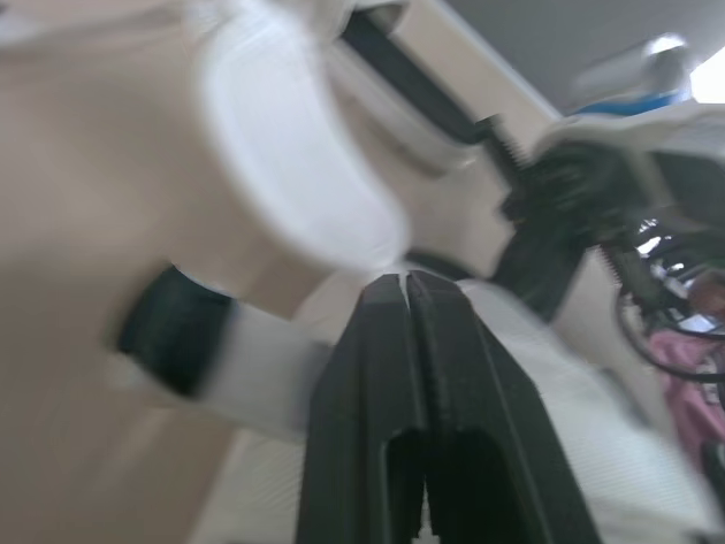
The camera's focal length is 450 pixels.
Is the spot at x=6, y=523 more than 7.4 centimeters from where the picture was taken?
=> Yes.
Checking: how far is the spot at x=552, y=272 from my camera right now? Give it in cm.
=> 19.5 centimeters or so.
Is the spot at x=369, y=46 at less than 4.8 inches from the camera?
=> No.
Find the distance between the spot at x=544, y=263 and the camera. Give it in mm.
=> 195 millimeters or so.
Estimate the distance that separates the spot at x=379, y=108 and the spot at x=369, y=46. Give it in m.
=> Looks like 0.042 meters.
